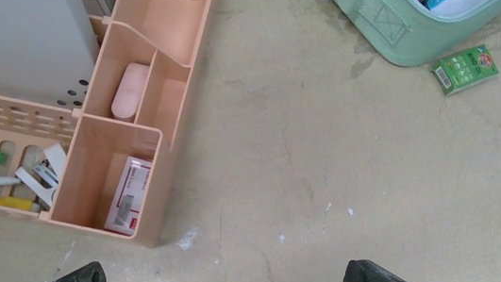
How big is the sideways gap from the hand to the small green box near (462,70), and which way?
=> right by 21.8 cm
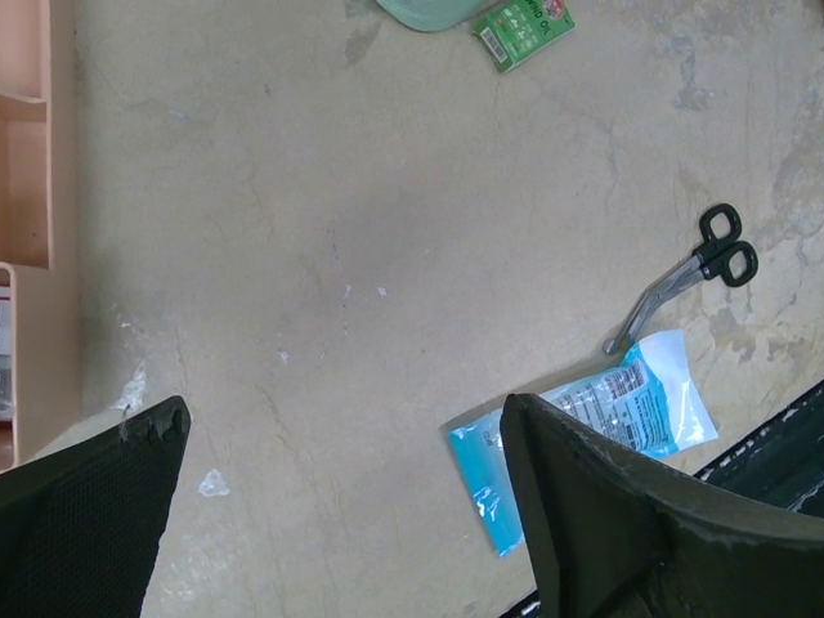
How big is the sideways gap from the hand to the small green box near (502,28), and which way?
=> right by 8.1 cm
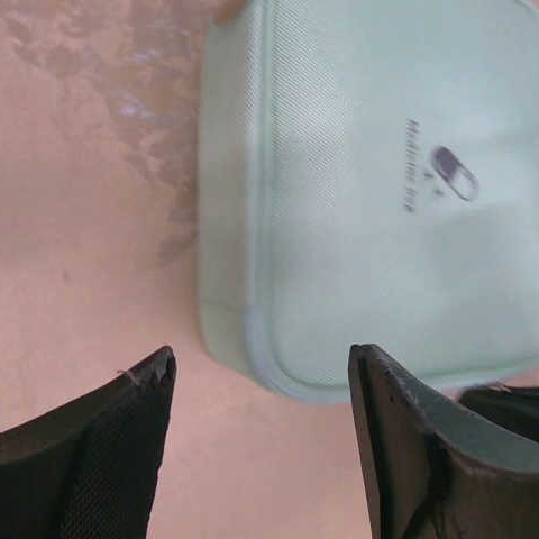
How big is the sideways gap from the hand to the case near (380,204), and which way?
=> right by 5.4 cm
